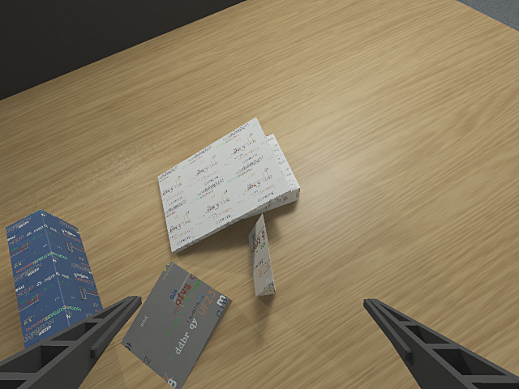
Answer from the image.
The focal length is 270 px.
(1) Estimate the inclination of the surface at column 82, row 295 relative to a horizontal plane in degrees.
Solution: 90
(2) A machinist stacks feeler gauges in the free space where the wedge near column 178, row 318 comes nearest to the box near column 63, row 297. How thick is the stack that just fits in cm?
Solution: 1.6
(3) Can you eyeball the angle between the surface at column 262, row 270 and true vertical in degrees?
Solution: 21
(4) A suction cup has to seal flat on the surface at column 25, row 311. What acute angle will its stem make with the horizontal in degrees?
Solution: 90
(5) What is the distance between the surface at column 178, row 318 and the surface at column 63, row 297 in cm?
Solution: 14.7
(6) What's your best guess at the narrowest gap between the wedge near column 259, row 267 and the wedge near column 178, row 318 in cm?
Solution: 3.5
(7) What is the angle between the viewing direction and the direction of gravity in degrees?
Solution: 29
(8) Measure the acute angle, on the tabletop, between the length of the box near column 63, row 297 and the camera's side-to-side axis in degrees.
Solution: 57
